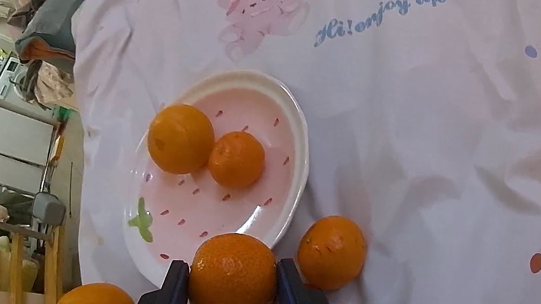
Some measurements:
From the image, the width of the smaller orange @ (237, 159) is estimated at 4cm.
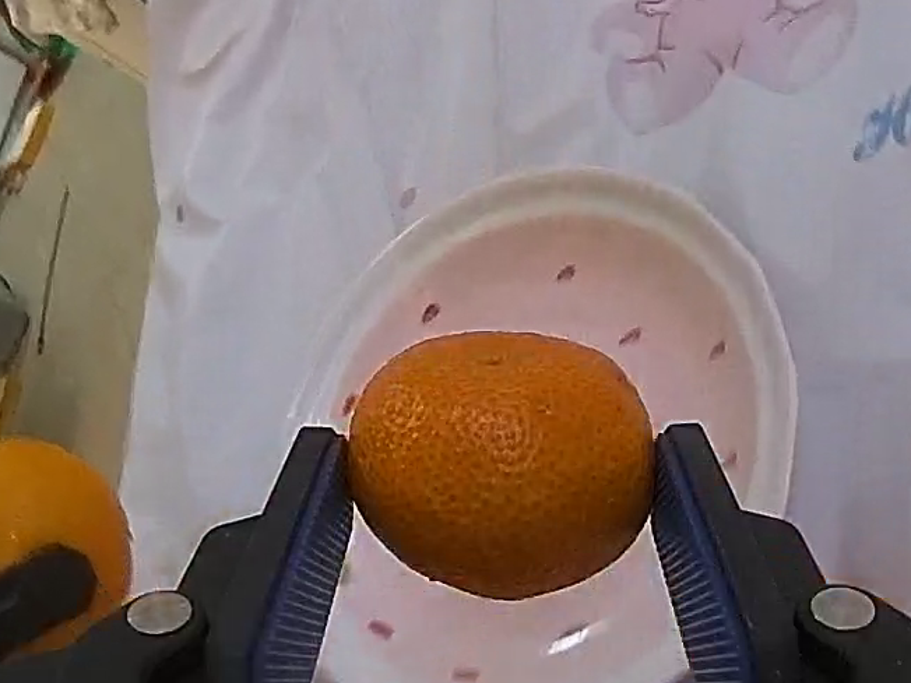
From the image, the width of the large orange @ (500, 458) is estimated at 4cm.
